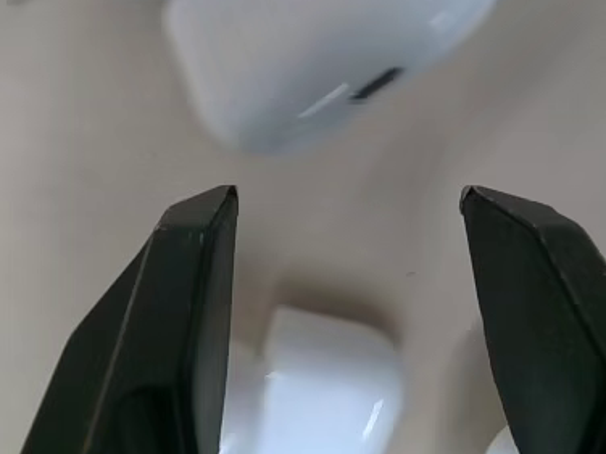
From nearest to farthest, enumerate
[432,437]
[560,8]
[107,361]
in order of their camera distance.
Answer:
[107,361] → [560,8] → [432,437]

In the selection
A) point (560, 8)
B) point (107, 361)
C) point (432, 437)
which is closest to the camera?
point (107, 361)

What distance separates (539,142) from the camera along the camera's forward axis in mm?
104

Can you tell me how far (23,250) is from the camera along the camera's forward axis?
0.382 feet

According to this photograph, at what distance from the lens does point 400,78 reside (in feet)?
0.275

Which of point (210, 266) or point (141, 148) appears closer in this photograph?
point (210, 266)

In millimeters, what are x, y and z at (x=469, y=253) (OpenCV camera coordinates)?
(30, 5, 118)

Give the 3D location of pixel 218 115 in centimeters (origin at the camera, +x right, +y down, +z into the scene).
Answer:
(-1.1, -1.5, 8.4)

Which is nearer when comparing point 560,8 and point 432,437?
point 560,8

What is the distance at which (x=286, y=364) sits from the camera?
0.379 feet

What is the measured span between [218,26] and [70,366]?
0.151 feet

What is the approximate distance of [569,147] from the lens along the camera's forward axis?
10.4cm

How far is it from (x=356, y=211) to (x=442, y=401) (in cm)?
5.0

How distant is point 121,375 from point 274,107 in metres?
0.038

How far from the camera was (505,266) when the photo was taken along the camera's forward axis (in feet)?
0.296

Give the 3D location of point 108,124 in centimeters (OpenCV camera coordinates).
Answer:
(-3.2, -1.7, 10.3)

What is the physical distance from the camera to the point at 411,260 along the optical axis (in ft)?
0.392

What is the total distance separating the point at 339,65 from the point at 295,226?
4.2 centimetres

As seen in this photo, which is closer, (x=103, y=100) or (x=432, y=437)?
(x=103, y=100)

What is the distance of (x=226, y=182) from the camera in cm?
10.9

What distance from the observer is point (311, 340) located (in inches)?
4.69

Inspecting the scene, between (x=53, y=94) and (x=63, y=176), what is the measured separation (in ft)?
0.049
